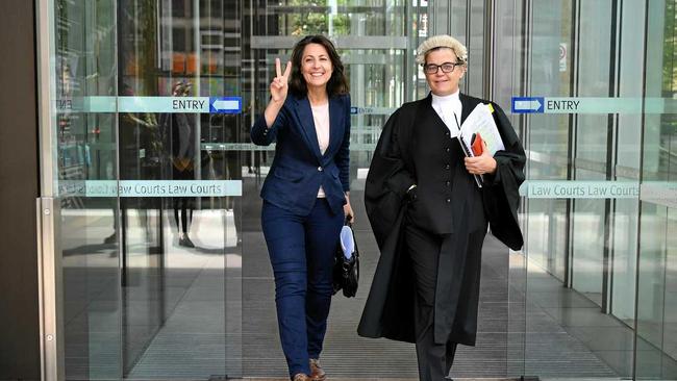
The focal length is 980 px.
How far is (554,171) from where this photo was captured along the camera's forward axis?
18.2 ft

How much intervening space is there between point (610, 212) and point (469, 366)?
1196mm

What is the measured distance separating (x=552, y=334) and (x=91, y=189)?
9.06 feet

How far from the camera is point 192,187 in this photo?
17.4 ft

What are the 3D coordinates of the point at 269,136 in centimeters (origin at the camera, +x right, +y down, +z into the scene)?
(-34, -27, 489)

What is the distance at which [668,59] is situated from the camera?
14.0ft

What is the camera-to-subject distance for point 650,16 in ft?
14.4

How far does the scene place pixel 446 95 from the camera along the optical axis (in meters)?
4.51

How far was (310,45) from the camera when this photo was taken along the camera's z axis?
16.3ft

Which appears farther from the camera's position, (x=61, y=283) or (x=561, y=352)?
(x=561, y=352)

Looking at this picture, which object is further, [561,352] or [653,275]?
[561,352]

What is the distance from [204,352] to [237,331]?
819mm

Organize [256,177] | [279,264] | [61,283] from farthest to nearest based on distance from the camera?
[256,177] > [279,264] > [61,283]

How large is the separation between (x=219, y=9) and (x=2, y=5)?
1724mm

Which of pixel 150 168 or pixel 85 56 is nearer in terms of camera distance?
pixel 85 56

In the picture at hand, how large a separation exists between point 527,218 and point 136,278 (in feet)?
7.42

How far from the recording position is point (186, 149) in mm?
5418

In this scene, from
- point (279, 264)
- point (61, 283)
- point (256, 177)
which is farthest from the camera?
point (256, 177)

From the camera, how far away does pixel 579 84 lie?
5.42 metres

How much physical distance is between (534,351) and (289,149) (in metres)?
1.84

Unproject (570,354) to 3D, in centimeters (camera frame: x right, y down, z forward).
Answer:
(132, 94, 561)

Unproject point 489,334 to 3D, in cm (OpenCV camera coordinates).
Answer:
(100, 96, 655)

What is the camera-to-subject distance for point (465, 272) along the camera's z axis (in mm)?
4582
